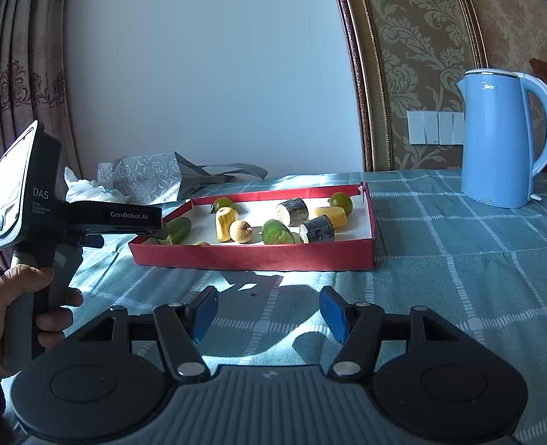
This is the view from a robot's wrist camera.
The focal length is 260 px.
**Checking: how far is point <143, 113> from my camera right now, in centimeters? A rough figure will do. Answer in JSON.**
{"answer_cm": 86}

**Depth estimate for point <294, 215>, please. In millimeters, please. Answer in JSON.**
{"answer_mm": 367}

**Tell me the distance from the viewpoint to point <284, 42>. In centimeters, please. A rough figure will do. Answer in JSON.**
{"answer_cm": 65}

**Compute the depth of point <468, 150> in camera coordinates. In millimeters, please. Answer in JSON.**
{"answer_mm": 362}

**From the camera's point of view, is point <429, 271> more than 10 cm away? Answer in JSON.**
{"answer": true}

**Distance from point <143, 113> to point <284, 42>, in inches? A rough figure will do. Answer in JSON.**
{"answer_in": 23}

